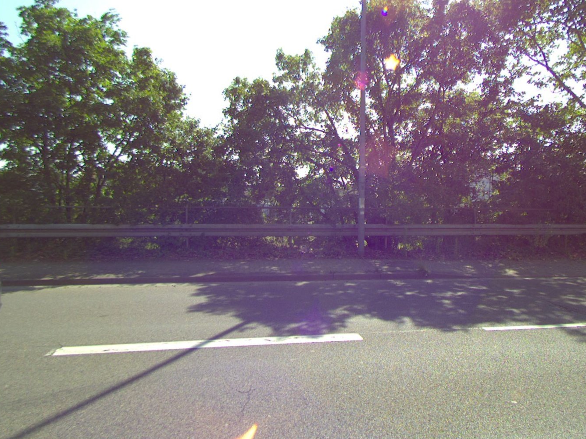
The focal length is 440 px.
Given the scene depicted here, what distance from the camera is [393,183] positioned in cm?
1231

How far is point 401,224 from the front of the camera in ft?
38.8

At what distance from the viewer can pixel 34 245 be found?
35.3 ft

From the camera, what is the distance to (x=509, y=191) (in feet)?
40.1

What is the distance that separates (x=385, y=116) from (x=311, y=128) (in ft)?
7.71

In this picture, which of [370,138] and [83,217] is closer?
[83,217]

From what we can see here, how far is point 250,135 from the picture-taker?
40.7 ft

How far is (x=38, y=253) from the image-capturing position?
1065 centimetres

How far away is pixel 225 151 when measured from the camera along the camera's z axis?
467 inches

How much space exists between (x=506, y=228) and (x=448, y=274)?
13.5 ft

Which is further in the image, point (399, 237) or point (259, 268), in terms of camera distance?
point (399, 237)

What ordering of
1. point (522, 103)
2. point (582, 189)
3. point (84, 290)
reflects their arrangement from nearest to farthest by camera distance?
point (84, 290), point (582, 189), point (522, 103)

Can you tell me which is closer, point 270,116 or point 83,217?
point 83,217

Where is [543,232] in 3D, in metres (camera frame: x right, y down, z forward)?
(7.21, 0.38, 12.20)

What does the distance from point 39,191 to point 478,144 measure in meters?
13.2

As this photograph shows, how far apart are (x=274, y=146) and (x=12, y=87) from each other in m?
6.46

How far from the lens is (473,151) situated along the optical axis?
44.8 ft

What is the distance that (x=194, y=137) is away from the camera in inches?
466

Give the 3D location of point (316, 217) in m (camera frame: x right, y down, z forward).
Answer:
(0.73, -0.08, 13.57)

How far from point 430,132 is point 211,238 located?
27.0 feet

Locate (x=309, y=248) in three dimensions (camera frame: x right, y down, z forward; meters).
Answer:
(0.45, 0.74, 11.64)

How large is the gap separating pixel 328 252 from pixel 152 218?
15.2ft

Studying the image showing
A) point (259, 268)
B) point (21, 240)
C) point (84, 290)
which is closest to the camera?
point (84, 290)
